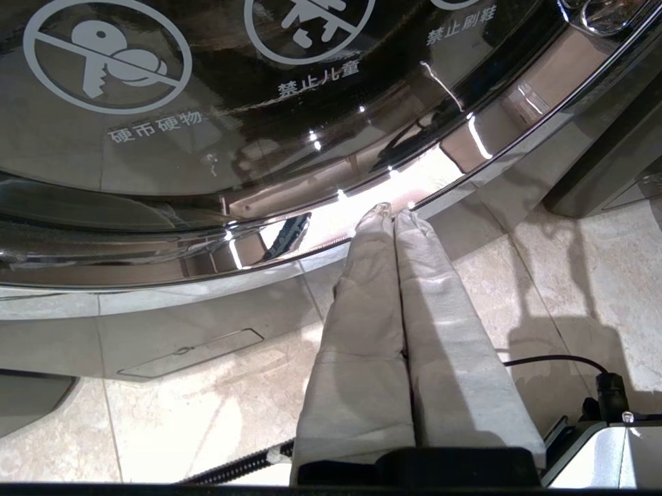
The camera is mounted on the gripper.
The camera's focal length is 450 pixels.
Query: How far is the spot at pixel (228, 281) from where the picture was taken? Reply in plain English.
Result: Looking through the camera, the spot at pixel (228, 281) is about 0.325 meters away.
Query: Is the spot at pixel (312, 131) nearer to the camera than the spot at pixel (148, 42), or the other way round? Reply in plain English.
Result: Of the spot at pixel (148, 42) and the spot at pixel (312, 131), the one in front from the camera's view is the spot at pixel (148, 42).
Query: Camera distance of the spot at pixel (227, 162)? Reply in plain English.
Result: Looking through the camera, the spot at pixel (227, 162) is about 0.248 meters away.
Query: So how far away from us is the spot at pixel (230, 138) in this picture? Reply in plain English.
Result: Measured from the camera, the spot at pixel (230, 138) is 0.228 meters away.
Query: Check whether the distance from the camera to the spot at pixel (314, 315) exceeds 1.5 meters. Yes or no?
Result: No
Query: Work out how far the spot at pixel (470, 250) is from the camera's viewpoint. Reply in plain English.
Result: The picture puts the spot at pixel (470, 250) at a depth of 0.683 meters.
